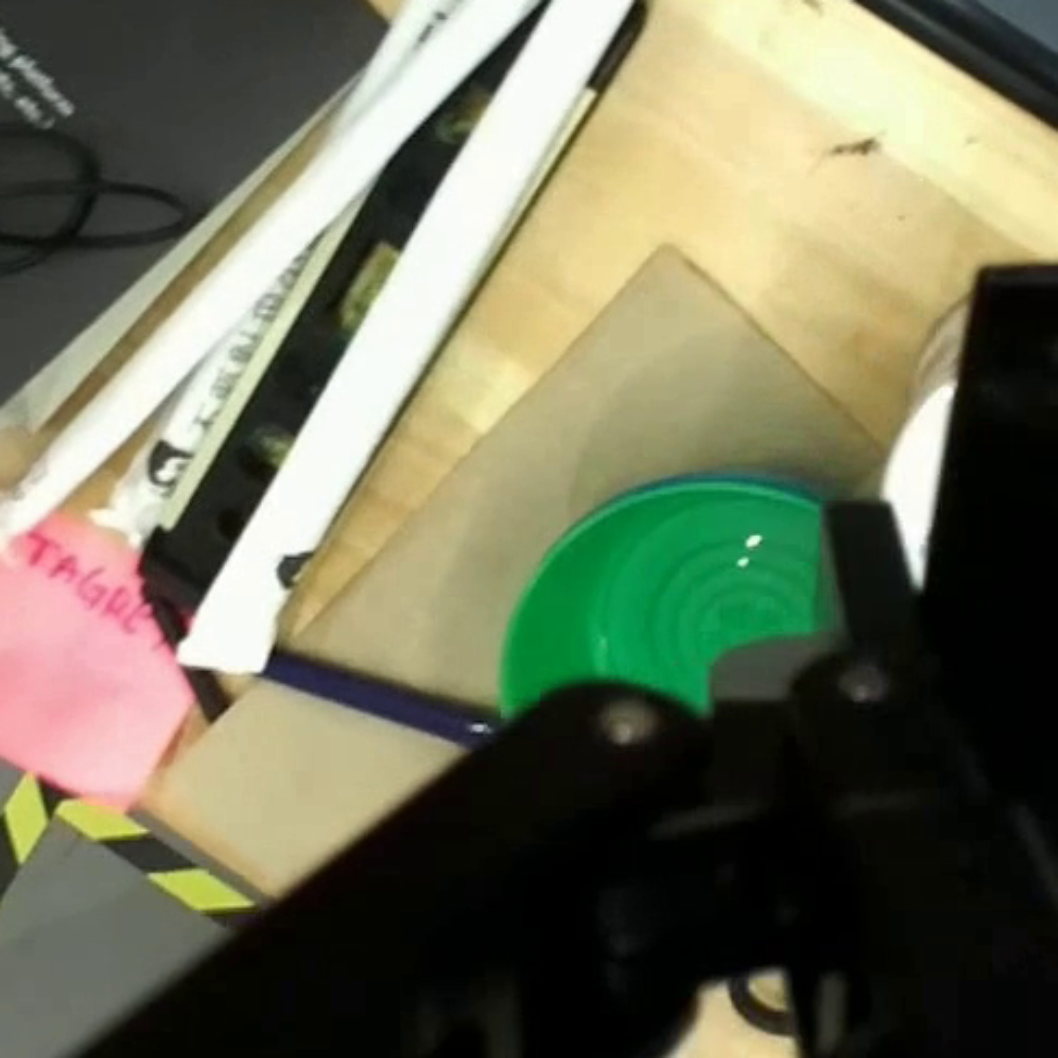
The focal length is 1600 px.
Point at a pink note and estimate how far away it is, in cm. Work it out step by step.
Location: (51, 686)
Endpoints: (15, 762), (136, 566)
Size in the image = √((136 - 15)² + (762 - 566)²) = 230 px
Real size ≈ 7.0 cm
Distance = focal length × real size / size in the image = 1600 × 7.0 / 230 = 48.7 cm
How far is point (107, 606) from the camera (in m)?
0.485
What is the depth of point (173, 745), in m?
0.486
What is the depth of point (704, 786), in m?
0.118
